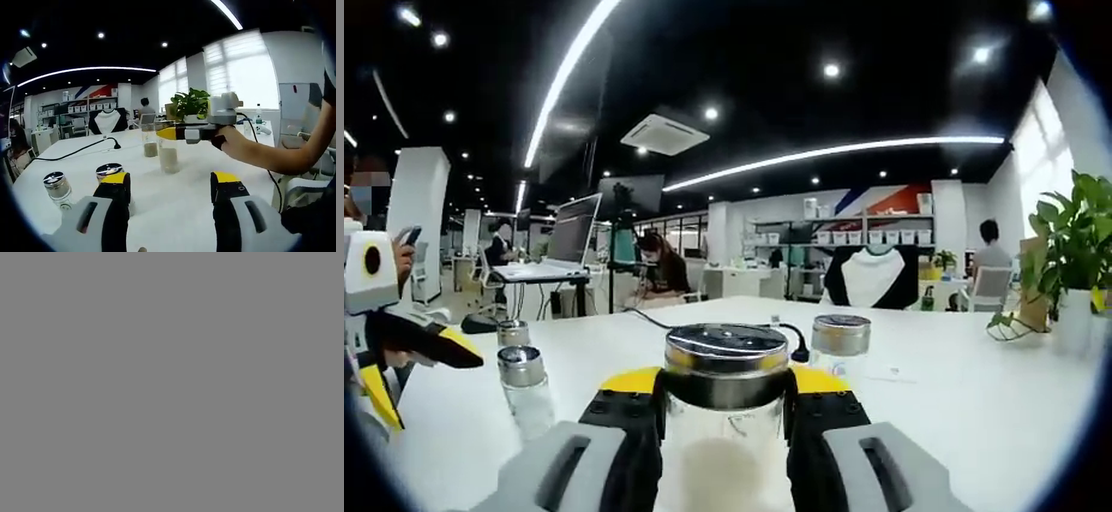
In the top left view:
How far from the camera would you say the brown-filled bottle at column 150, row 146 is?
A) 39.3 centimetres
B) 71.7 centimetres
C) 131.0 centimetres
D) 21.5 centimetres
A)
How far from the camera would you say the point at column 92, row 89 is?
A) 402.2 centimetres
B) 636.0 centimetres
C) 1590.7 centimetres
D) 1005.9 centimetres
A)
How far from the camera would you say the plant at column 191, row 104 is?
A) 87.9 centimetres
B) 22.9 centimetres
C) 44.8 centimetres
A)
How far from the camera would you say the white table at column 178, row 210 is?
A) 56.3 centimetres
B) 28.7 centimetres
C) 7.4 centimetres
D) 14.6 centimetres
D)
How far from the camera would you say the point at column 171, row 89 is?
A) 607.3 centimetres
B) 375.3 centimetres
B)
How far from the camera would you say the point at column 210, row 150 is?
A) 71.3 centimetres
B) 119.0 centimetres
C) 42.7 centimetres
C)
